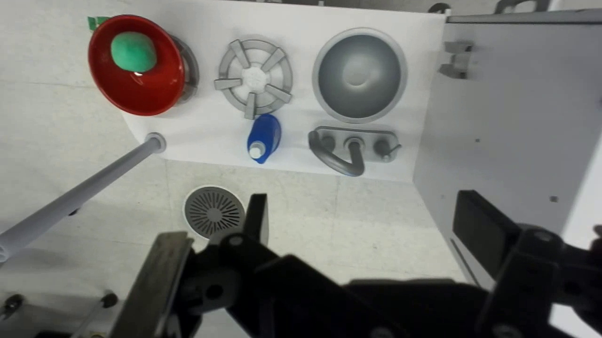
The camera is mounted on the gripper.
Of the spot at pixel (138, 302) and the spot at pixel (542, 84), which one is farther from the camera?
The spot at pixel (542, 84)

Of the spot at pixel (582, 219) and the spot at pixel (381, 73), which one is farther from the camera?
The spot at pixel (381, 73)

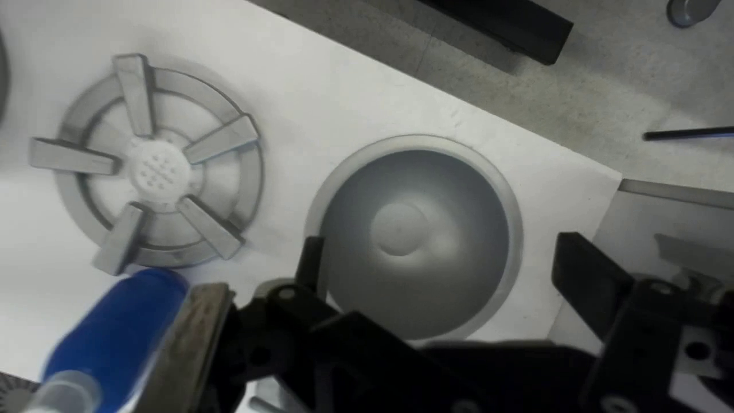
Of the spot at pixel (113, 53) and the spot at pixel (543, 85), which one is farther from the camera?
The spot at pixel (543, 85)

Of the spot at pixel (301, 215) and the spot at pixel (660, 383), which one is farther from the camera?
The spot at pixel (301, 215)

